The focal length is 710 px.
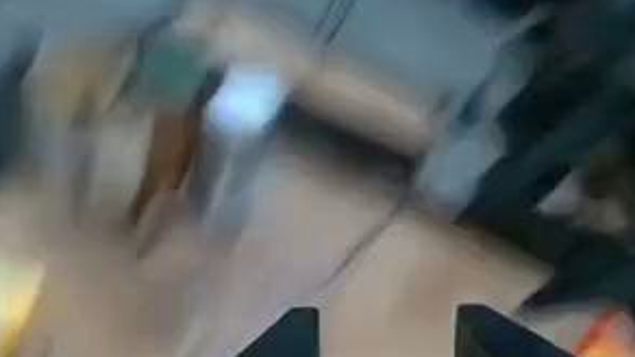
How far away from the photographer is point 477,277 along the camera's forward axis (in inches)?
22.04

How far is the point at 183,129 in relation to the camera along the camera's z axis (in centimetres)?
45.2

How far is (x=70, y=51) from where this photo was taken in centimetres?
42.6

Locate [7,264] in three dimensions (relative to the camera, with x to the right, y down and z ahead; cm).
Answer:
(-19.5, 5.4, 43.9)

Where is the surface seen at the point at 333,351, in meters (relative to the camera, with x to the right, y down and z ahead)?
(0.011, 0.115, 0.466)

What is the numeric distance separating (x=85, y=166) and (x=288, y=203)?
0.162 m

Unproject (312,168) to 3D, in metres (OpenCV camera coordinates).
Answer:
(-0.005, -0.008, 0.598)

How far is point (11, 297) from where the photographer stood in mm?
288

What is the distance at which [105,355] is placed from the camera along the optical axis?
0.414 meters

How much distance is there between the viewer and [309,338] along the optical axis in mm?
92

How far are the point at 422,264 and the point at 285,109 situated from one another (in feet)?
0.607

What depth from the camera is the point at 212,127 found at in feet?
1.569

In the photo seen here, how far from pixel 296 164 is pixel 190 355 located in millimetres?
214

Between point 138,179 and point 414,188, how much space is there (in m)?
0.253

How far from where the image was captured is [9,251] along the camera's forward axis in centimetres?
44.7

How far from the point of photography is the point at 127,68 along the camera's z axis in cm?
42.8

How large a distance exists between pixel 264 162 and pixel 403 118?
156 mm

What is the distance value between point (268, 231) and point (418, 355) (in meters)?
0.142
